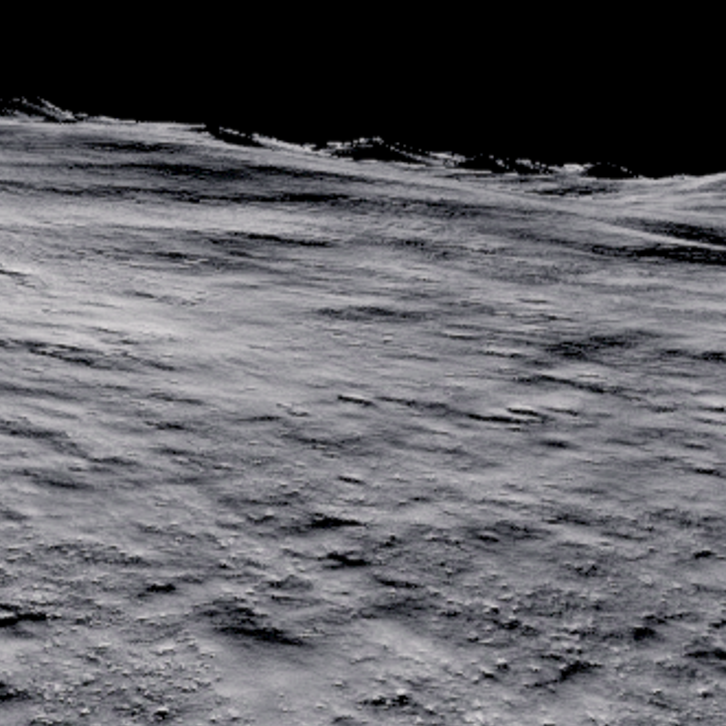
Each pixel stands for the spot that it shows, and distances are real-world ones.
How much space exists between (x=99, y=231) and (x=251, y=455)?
29412 millimetres

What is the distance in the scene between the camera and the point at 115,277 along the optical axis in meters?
26.8

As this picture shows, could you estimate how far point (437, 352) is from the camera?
2098 centimetres

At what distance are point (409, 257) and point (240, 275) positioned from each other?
12.0 meters

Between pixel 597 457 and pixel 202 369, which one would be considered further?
pixel 202 369

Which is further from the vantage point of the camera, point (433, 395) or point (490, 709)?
point (433, 395)

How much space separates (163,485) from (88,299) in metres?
13.5

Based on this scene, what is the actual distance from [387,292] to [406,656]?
2312 cm

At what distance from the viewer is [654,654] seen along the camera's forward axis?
7.70 m

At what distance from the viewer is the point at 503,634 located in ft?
25.8

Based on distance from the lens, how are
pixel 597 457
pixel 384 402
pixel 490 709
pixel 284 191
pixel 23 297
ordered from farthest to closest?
pixel 284 191 > pixel 23 297 > pixel 384 402 > pixel 597 457 > pixel 490 709

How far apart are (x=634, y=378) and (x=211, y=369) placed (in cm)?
1183

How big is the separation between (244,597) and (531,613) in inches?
138

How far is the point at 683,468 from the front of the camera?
13.6 metres

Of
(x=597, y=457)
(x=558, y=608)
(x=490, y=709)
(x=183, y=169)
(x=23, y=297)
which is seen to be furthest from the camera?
(x=183, y=169)

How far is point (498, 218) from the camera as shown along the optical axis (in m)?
58.7

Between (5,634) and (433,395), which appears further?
(433,395)

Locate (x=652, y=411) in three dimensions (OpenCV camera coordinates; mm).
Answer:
(7413, 1231, 17102)

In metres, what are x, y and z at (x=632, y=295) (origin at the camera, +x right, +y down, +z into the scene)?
(13.05, -3.21, 33.04)

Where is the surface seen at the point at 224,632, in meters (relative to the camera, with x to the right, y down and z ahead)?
(-1.44, 2.88, 7.37)

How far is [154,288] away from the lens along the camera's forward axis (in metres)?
25.7

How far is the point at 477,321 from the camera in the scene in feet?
84.5

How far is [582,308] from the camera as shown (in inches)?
1160
